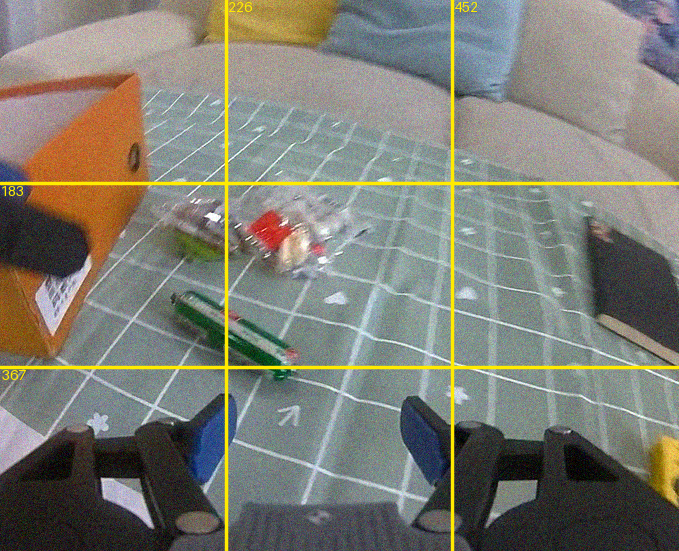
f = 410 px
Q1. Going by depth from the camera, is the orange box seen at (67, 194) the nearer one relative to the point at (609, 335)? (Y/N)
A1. Y.

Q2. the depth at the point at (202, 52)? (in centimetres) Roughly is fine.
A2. 80

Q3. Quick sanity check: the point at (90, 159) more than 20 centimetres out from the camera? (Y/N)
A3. Y.

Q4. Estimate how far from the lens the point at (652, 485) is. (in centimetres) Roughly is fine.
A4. 20

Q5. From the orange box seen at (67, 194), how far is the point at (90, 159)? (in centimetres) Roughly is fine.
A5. 4

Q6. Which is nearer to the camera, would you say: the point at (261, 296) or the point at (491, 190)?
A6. point at (261, 296)

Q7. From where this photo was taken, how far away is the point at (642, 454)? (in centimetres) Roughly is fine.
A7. 22

